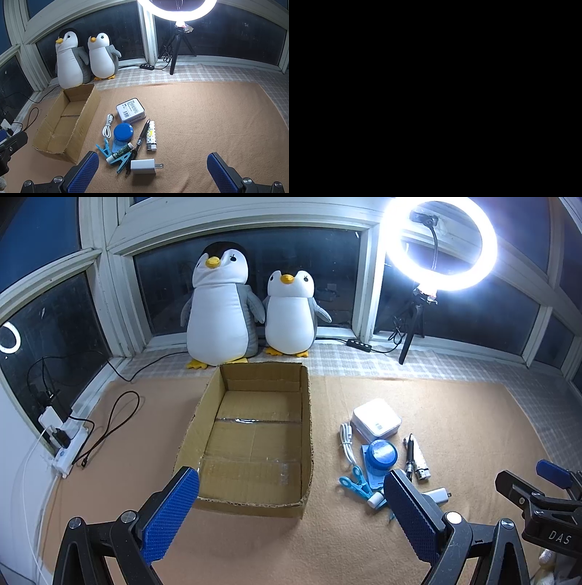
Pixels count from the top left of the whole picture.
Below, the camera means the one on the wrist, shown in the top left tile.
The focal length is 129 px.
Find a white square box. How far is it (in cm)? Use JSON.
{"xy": [130, 109], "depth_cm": 35.6}
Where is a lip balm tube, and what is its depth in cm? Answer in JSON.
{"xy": [120, 153], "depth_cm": 27.7}
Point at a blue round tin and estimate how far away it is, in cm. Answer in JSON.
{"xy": [122, 132], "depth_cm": 31.1}
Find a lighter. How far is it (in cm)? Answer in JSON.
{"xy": [152, 136], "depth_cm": 30.6}
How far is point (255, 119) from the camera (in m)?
0.309
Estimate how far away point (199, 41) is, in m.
0.511
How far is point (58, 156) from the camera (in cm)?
24.4
